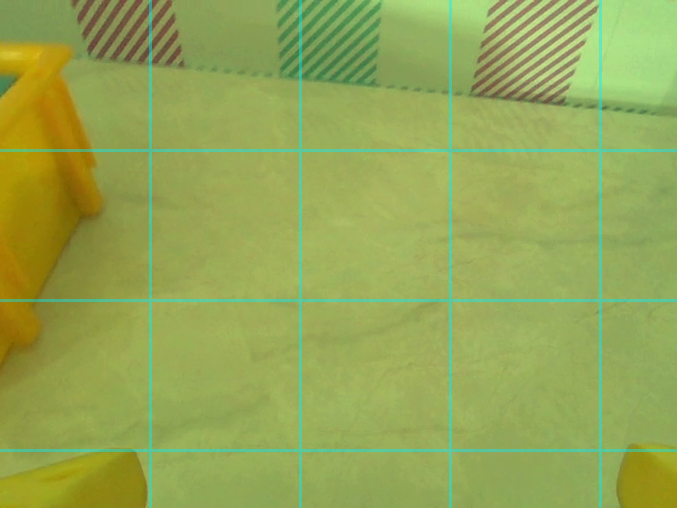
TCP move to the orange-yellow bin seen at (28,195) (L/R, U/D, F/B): 0.154 meters to the left / 0.019 meters up / 0.136 meters forward
